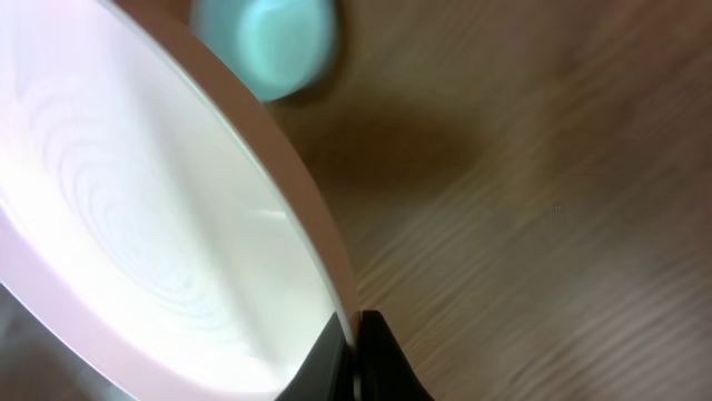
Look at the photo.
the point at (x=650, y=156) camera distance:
10.5 inches
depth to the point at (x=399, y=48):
12.2 inches
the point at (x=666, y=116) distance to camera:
10.2 inches
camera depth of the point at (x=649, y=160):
10.5 inches
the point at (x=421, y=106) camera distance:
12.4 inches
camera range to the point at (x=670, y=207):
10.6 inches
